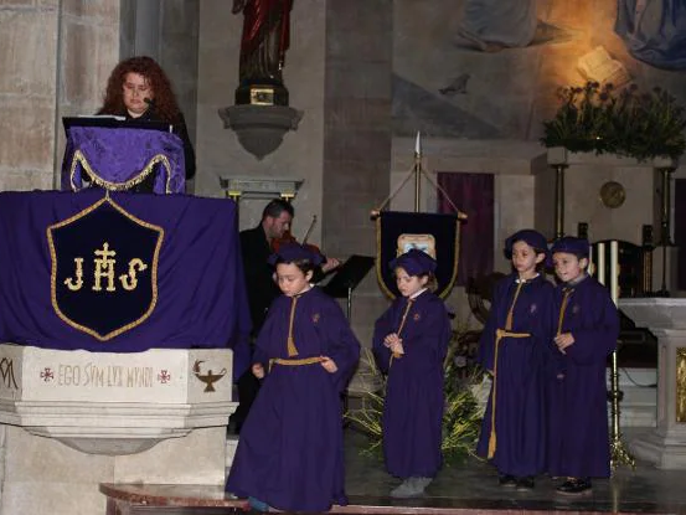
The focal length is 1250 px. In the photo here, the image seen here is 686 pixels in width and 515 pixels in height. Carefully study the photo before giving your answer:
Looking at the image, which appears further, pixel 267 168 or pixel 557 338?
pixel 267 168

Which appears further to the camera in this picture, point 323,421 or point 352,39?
point 352,39

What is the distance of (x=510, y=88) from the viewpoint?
17.7 metres

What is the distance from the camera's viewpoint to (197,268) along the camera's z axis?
6.68 meters

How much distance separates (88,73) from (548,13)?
451 inches

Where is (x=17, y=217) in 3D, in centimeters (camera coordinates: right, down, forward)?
(-173, -21, 664)

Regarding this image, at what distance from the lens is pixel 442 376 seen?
7.83 meters

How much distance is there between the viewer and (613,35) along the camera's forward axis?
1800 cm

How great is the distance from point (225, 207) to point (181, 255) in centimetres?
35

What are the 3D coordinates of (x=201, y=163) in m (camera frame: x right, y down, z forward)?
(-1.84, -1.23, 16.29)

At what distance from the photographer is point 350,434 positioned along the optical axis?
10.6 metres

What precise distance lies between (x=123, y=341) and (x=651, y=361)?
8.29 metres

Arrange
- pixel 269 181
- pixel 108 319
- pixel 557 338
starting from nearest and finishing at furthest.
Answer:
pixel 108 319 < pixel 557 338 < pixel 269 181

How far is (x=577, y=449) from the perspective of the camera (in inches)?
314

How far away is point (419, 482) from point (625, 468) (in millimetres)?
2274

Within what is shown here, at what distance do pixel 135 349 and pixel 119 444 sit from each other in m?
0.59

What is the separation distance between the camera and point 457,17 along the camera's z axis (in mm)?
17582

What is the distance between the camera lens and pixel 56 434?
652cm

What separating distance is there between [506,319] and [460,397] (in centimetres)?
134

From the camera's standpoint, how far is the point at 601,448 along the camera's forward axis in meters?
8.04

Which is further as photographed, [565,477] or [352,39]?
[352,39]

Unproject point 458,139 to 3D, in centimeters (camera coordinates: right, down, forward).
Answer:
(163, -166, 1766)

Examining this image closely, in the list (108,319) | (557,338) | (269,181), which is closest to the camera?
(108,319)
